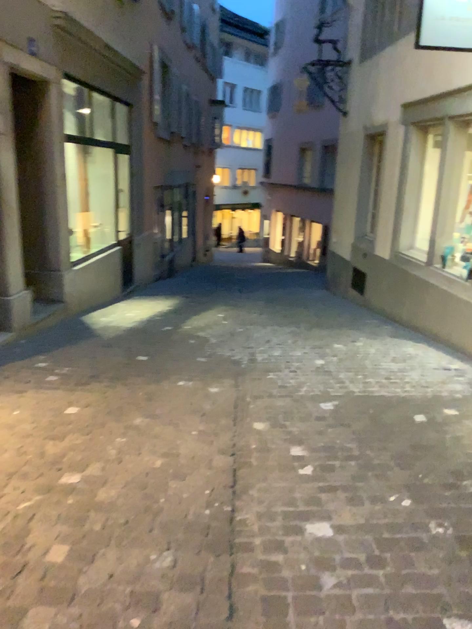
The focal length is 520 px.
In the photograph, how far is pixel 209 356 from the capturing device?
4.89m

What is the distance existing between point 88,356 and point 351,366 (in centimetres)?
234

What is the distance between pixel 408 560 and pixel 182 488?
102 cm

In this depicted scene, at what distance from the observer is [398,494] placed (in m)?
2.47

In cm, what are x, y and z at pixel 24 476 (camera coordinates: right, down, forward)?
(-100, 80, 246)

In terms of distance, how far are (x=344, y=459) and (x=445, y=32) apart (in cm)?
358

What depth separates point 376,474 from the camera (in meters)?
2.67

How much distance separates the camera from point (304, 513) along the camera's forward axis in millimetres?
2307

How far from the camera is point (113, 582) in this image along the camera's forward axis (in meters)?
1.81

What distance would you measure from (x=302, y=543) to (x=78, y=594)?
87 centimetres

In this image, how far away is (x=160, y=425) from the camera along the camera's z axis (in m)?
3.17

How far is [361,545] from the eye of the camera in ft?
6.80

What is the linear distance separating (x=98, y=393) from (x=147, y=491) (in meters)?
1.41

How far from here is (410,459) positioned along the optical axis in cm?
282

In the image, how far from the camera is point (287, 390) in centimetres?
396

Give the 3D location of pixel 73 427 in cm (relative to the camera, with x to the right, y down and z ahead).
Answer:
(-95, 70, 305)

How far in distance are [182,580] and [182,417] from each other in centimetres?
150

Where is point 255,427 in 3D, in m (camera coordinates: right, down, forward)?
(0.13, 0.75, 3.24)
